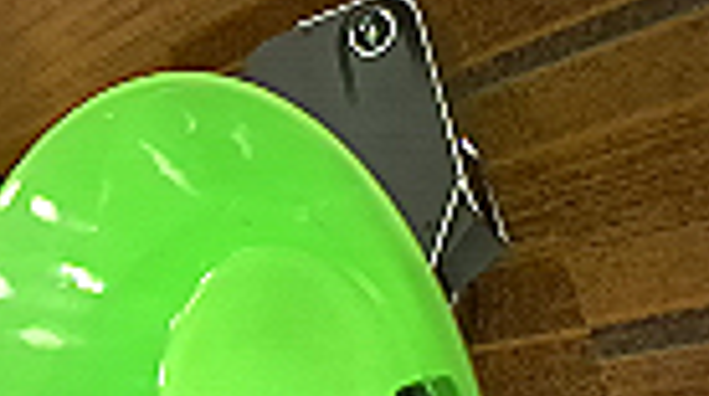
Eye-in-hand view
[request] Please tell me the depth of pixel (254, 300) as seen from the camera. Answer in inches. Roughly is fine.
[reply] 7 in
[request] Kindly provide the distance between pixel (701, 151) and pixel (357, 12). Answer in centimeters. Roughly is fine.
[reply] 52 cm
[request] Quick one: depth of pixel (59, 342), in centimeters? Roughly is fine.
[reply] 18 cm
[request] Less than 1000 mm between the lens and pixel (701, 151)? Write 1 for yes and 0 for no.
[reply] 1
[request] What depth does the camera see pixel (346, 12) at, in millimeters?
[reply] 614 mm
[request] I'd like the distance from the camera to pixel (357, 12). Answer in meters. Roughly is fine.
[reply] 0.62 m
